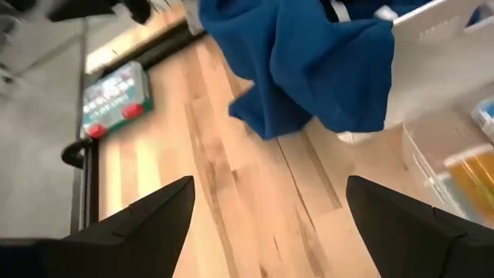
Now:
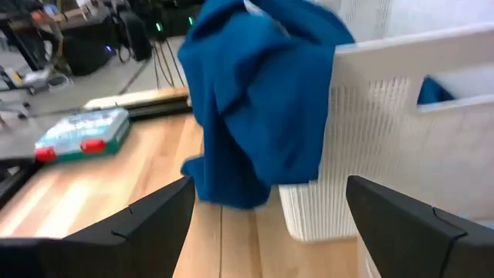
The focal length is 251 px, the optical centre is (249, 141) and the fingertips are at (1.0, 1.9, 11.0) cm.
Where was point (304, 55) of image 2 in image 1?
[368, 40]
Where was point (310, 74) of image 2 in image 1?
[375, 57]
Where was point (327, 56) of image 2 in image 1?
[389, 36]
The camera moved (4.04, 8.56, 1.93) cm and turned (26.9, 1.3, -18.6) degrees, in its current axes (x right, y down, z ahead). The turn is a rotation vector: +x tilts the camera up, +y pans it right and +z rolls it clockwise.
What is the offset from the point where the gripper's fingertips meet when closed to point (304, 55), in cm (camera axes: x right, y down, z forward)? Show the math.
In image 1: (368, 40)
Lens distortion: small
Without the rotation = (368, 40) rotated by (-26.9, -1.3, 18.6) degrees = (363, 201)
Parallax in y = 201 - 55 = 146 px
Pixels from centre = 201 - 141 = 60 px
Depth = (focal length × move down - pixels from centre × move ahead) / parallax = (251 × 8.56 - 60 × 1.93) / 146 = (2148.56 - 115.8) / 146 = 2032.76 / 146 = 13.9 cm
Right of the camera = (x - centre x) × depth / focal length = (304 - 249) × 13.9 / 251 = 3.0 cm
Down from the camera = (y - centre y) × depth / focal length = (55 - 141) × 13.9 / 251 = -4.8 cm
Offset = (right, down, depth) - fingertips = (3.0, -4.8, 13.9) - (1.0, 1.9, 11.0) = (2.0, -6.7, 2.9) cm
Between the fingers? no
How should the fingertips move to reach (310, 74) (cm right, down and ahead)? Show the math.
In image 1: (375, 57)
Lens distortion: small
Without the rotation = (375, 57) rotated by (-26.9, -1.3, 18.6) degrees = (368, 219)
Parallax in y = 219 - 74 = 145 px
Pixels from centre = 219 - 141 = 78 px
Depth = (focal length × move down - pixels from centre × move ahead) / parallax = (251 × 8.56 - 78 × 1.93) / 145 = (2148.56 - 150.54) / 145 = 1998.02 / 145 = 13.8 cm
Right of the camera = (x - centre x) × depth / focal length = (310 - 249) × 13.8 / 251 = 3.4 cm
Down from the camera = (y - centre y) × depth / focal length = (74 - 141) × 13.8 / 251 = -3.7 cm
Offset = (right, down, depth) - fingertips = (3.4, -3.7, 13.8) - (1.0, 1.9, 11.0) = (2.4, -5.6, 2.8) cm
Between the fingers? no
